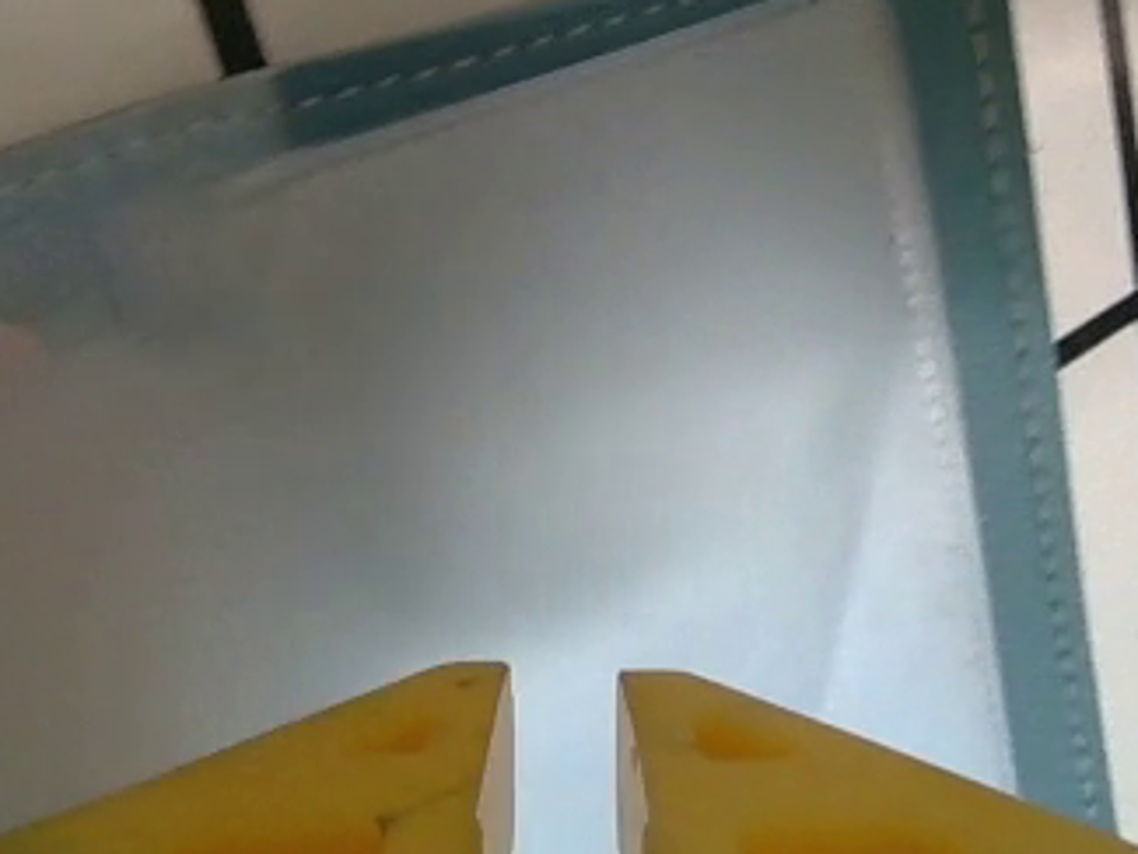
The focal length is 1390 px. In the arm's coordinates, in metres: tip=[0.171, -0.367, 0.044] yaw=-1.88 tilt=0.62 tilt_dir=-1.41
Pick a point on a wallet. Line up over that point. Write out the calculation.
Wallet: at (579, 341)
Where the gripper would land: (390, 581)
Offset right in the picture ≈ 0.017 m
Offset up in the picture ≈ 0.020 m
Picture right, in the arm's axes = (cos(yaw), sin(yaw)) = (cos(-1.88), sin(-1.88)) = (-0.304, -0.953)
Picture up, in the arm's axes = (-sin(yaw), cos(yaw)) = (0.953, -0.304)
Move = offset right × picture right + offset up × picture up = 0.017 × (-0.304, -0.953) + 0.020 × (0.953, -0.304) = (0.014, -0.022) m
New position = tip + move = (0.171, -0.367) + (0.014, -0.022) = (0.185, -0.389) m
Distance to move = √(0.014² + (-0.022)²) = 0.026 m
Lined up before the move (within 0.02 m)? 0.026 ≥ 0.02, so no
